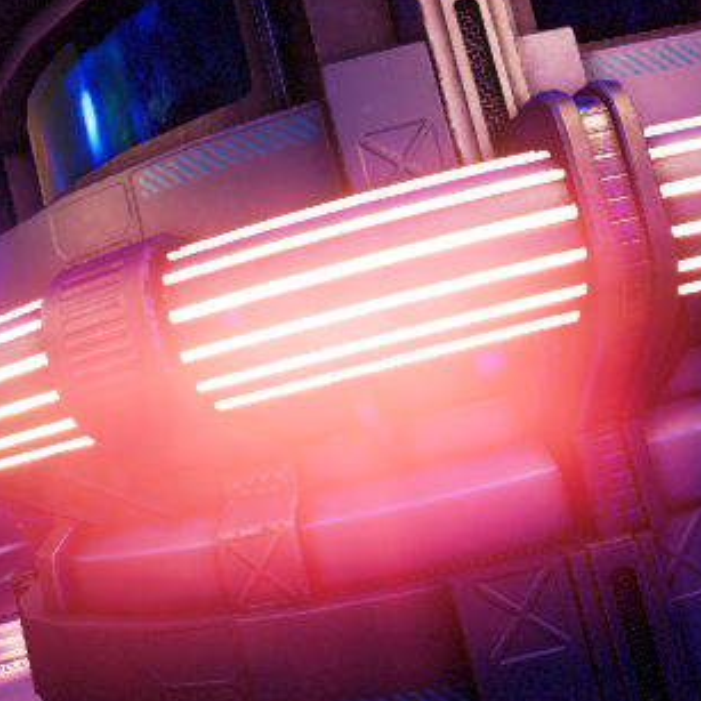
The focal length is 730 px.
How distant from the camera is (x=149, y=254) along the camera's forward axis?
2947 mm

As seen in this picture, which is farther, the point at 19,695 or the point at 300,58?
the point at 19,695

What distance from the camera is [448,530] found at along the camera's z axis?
3.55 m

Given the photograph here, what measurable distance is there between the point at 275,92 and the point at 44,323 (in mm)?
1658

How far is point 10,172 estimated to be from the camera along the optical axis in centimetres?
636

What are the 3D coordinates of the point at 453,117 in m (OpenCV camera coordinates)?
(0.48, -1.08, 3.36)

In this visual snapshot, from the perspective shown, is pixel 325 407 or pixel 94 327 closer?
pixel 94 327

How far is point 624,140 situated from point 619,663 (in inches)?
86.8

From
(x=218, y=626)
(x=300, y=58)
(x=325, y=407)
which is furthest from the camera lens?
(x=300, y=58)

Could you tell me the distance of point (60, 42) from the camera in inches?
194

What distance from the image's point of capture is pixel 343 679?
3484 mm

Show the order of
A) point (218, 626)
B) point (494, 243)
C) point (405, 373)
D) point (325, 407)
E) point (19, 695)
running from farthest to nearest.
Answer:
1. point (19, 695)
2. point (218, 626)
3. point (325, 407)
4. point (405, 373)
5. point (494, 243)

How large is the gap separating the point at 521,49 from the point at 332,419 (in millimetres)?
2057

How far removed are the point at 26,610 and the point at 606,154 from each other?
479 cm

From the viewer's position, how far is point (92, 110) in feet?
16.0

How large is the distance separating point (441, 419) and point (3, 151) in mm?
4829

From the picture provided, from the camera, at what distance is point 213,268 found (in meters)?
2.89

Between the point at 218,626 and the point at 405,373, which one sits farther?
the point at 218,626

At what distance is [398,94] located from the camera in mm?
3386

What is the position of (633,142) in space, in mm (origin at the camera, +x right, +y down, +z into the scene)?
(1079, -793, 2777)

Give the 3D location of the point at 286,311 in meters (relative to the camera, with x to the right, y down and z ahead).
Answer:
(-0.25, -0.15, 2.84)

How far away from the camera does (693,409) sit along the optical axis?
3.78 metres

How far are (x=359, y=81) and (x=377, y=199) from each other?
0.84 m
